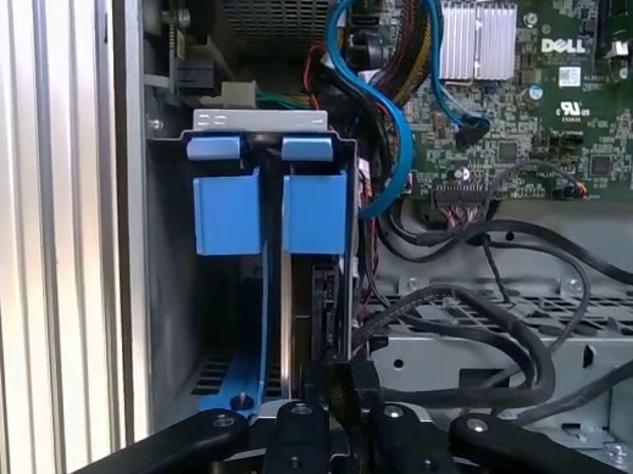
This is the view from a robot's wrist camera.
Depth comparison of the spot at (215, 265) and the black plug located at (338, 377): the farther is the spot at (215, 265).
From the viewpoint of this photo, the spot at (443, 221) is thirty centimetres away.
As for the spot at (245, 379) and the spot at (504, 205), the farther away is the spot at (504, 205).
